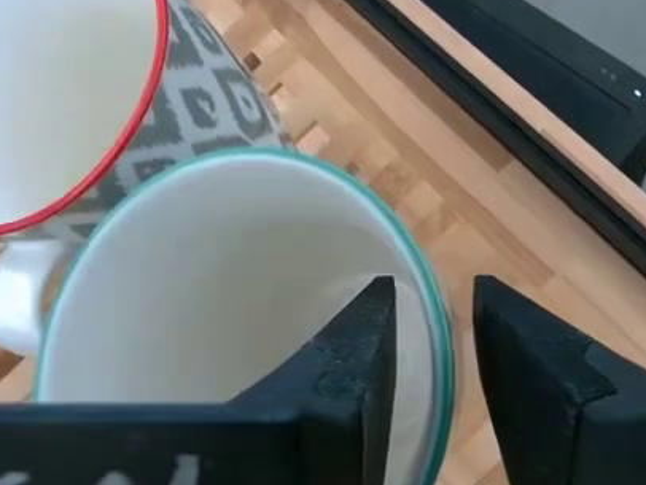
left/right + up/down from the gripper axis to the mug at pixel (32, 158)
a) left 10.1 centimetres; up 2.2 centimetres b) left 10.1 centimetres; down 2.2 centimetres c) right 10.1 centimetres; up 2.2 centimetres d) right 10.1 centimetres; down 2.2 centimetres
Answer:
a
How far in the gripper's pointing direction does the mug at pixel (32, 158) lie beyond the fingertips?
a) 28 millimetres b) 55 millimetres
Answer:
a
